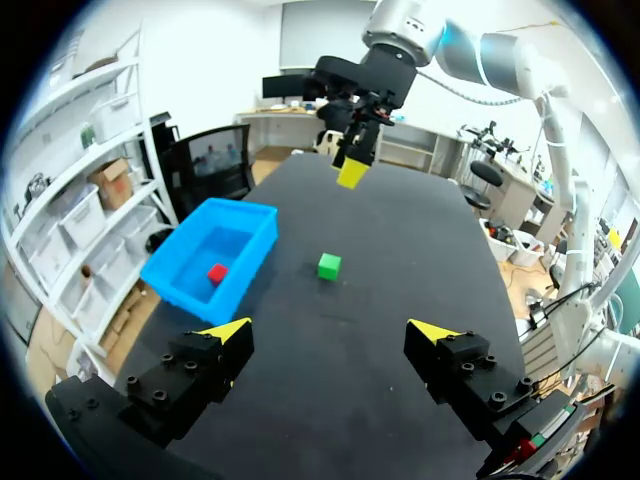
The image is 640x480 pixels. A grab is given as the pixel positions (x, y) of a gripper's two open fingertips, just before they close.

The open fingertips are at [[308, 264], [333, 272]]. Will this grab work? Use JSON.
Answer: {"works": false, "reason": "finger_hits_object"}

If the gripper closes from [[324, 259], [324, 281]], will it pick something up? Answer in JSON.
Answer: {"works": true}

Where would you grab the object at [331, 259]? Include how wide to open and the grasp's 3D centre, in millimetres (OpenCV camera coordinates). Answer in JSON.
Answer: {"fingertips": [[314, 267], [344, 274]], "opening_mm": 53, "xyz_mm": [0, 44, 359]}

